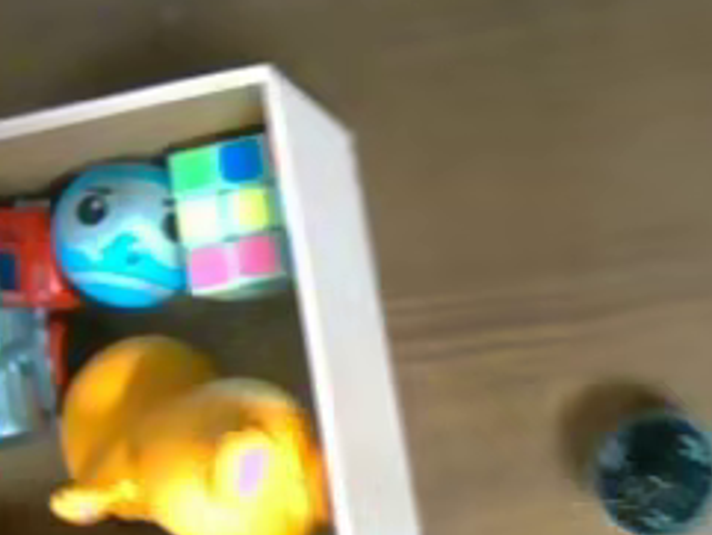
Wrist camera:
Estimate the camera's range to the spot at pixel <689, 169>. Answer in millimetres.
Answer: roughly 396 millimetres
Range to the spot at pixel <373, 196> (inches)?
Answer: roughly 17.0 inches
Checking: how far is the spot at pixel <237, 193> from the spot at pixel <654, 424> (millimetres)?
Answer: roughly 186 millimetres
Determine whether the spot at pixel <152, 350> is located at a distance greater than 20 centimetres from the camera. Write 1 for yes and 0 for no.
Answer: 1
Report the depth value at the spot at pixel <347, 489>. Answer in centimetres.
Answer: roughly 32.3 centimetres
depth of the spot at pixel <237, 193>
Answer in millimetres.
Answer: roughly 384 millimetres
